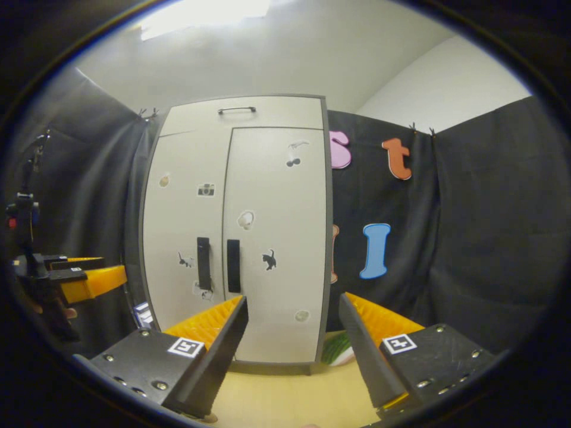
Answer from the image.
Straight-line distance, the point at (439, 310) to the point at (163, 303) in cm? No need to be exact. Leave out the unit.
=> 133
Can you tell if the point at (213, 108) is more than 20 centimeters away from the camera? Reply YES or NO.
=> YES
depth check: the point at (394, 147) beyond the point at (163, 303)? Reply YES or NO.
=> YES
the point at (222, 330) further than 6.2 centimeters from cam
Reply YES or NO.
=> YES
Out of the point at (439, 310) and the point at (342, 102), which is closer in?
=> point at (439, 310)
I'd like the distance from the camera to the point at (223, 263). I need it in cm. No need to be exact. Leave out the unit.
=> 46
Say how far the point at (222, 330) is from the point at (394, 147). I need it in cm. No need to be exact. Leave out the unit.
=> 115
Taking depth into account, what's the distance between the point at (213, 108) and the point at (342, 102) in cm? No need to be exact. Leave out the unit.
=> 218
